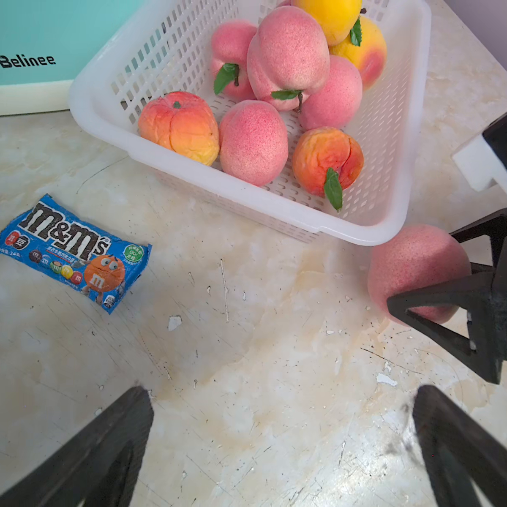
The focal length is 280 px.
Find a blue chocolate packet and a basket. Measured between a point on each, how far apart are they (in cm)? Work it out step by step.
Blue chocolate packet: at (96, 263), depth ≈ 24.1 cm
Basket: at (153, 58), depth ≈ 25.8 cm
Gap across the image ≈ 17.7 cm
Depth gap = 25.8 - 24.1 = 1.7 cm
Straight-line distance = √(gap across the image² + depth gap²) = √(17.7² + 1.7²) = 17.8 cm
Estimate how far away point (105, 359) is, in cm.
23.2
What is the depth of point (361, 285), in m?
0.302
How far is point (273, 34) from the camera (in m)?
0.241
